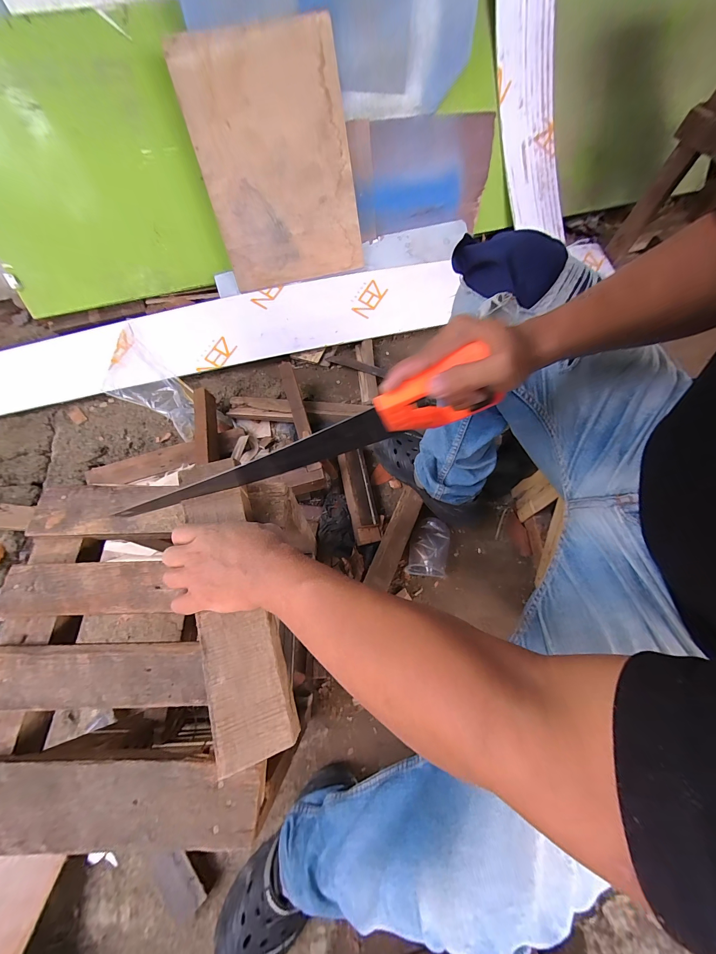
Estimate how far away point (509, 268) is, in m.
0.366
